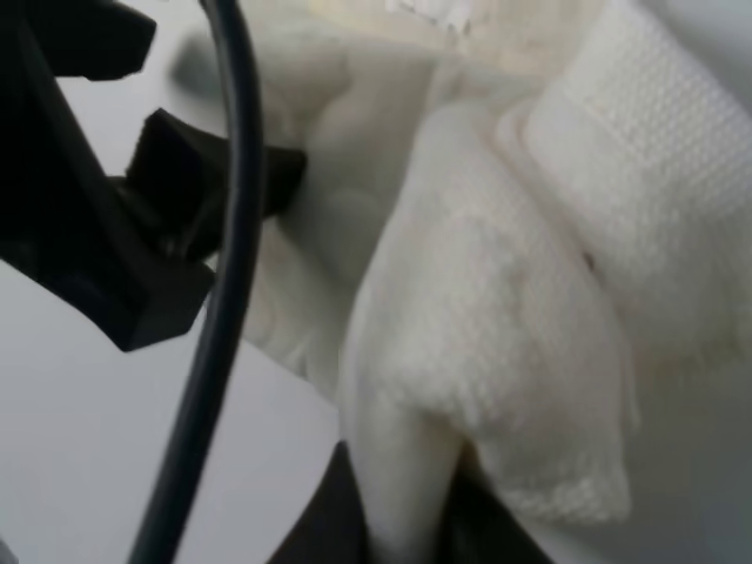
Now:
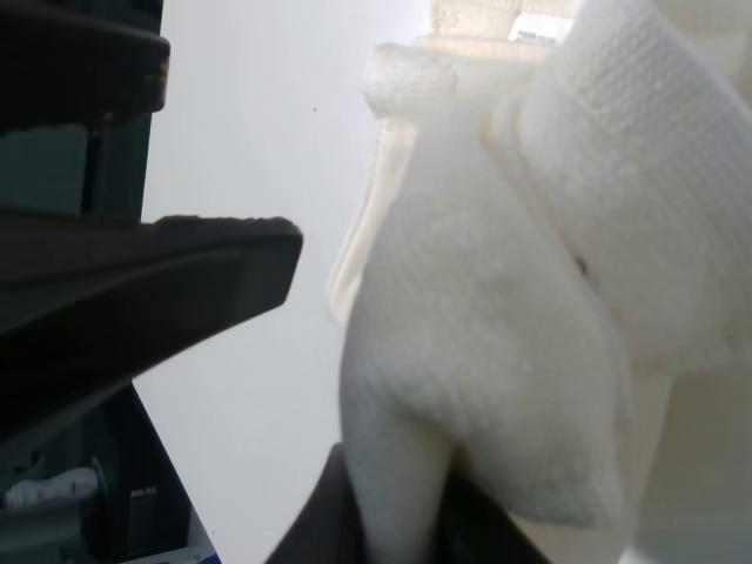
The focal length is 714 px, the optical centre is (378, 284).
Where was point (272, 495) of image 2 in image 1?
[2, 382]
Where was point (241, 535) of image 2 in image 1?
out of view
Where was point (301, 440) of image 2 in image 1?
[36, 321]
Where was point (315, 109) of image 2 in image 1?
out of view
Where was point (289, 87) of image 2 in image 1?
out of view
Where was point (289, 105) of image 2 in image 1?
out of view
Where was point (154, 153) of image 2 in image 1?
out of view
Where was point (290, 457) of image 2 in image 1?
[24, 341]
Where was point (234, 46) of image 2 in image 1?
out of view
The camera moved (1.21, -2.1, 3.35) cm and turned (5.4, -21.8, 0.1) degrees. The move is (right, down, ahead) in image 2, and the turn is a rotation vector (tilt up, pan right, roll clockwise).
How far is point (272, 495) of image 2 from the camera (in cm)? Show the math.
In image 1: (2, 382)
Lens distortion: small
Without the rotation = (2, 382) rotated by (-5.4, 21.8, -0.1) degrees = (300, 438)
Parallax in y = 438 - 495 = -57 px
Pixels from centre = 438 - 284 = 154 px
Depth = (focal length · move down - pixels from centre · move ahead) / parallax = (714 · (-2.1) - 154 · 3.35) / (-57) = (-1499.4 - 515.9) / (-57) = -2015.3 / (-57) = 35.4 cm
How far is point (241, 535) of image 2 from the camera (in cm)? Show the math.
In image 1: out of view, so can't triangulate
Depth by eye ≈ 38.7 cm
